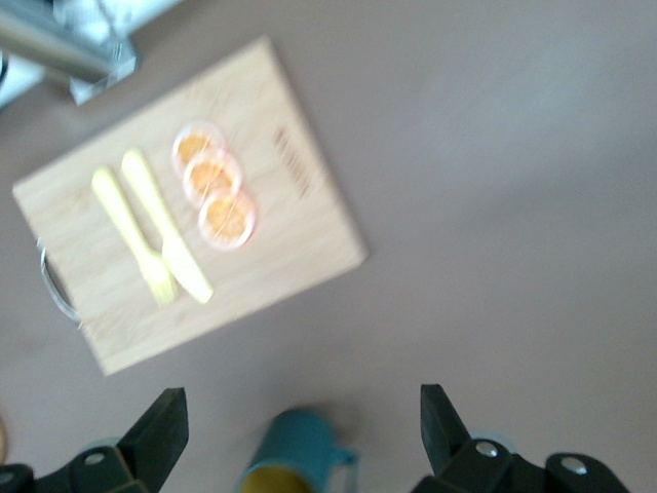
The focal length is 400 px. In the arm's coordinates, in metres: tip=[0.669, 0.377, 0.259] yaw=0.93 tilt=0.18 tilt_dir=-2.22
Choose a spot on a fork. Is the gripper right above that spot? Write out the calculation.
Fork: pixel (156, 274)
Going straight down, the gripper lands at: (361, 277)
Offset right in the picture ~ -0.216 m
Offset up in the picture ~ 0.004 m
Picture right, in the arm's axes = (cos(yaw), sin(yaw)) = (cos(0.93), sin(0.93)) = (0.598, 0.802)
Picture up, in the arm's axes = (-sin(yaw), cos(yaw)) = (-0.802, 0.598)
Move = offset right * picture right + offset up * picture up = -0.216 * (0.598, 0.802) + 0.004 * (-0.802, 0.598) = (-0.132, -0.171) m
New position = tip + move = (0.669, 0.377) + (-0.132, -0.171) = (0.537, 0.206) m
Length of the move = sqrt((-0.132)**2 + (-0.171)**2) = 0.216 m
Lined up (within 0.02 m)? 0.216 >= 0.02, so no
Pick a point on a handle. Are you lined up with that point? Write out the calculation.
Handle: pixel (136, 169)
Going straight down, the gripper lands at: (361, 277)
Offset right in the picture ~ -0.226 m
Offset up in the picture ~ 0.114 m
Picture right, in the arm's axes = (cos(yaw), sin(yaw)) = (cos(0.93), sin(0.93)) = (0.598, 0.802)
Picture up, in the arm's axes = (-sin(yaw), cos(yaw)) = (-0.802, 0.598)
Move = offset right * picture right + offset up * picture up = -0.226 * (0.598, 0.802) + 0.114 * (-0.802, 0.598) = (-0.227, -0.113) m
New position = tip + move = (0.669, 0.377) + (-0.227, -0.113) = (0.442, 0.264) m
Length of the move = sqrt((-0.227)**2 + (-0.113)**2) = 0.254 m
Lined up (within 0.02 m)? 0.254 >= 0.02, so no
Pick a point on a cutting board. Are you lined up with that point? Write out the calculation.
Cutting board: pixel (304, 241)
Going straight down, the gripper lands at: (361, 277)
Offset right in the picture ~ -0.056 m
Offset up in the picture ~ 0.039 m
Picture right, in the arm's axes = (cos(yaw), sin(yaw)) = (cos(0.93), sin(0.93)) = (0.598, 0.802)
Picture up, in the arm's axes = (-sin(yaw), cos(yaw)) = (-0.802, 0.598)
Move = offset right * picture right + offset up * picture up = -0.056 * (0.598, 0.802) + 0.039 * (-0.802, 0.598) = (-0.065, -0.022) m
New position = tip + move = (0.669, 0.377) + (-0.065, -0.022) = (0.604, 0.355) m
Length of the move = sqrt((-0.065)**2 + (-0.022)**2) = 0.069 m
Lined up (within 0.02 m)? 0.069 >= 0.02, so no
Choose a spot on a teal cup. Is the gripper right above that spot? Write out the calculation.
Teal cup: pixel (295, 459)
Going straight down, the gripper lands at: (361, 277)
Offset right in the picture ~ -0.053 m
Offset up in the picture ~ -0.152 m
Picture right, in the arm's axes = (cos(yaw), sin(yaw)) = (cos(0.93), sin(0.93)) = (0.598, 0.802)
Picture up, in the arm's axes = (-sin(yaw), cos(yaw)) = (-0.802, 0.598)
Move = offset right * picture right + offset up * picture up = -0.053 * (0.598, 0.802) + (-0.152) * (-0.802, 0.598) = (0.090, -0.133) m
New position = tip + move = (0.669, 0.377) + (0.090, -0.133) = (0.759, 0.244) m
Length of the move = sqrt(0.090**2 + (-0.133)**2) = 0.161 m
Lined up (within 0.02 m)? 0.161 >= 0.02, so no
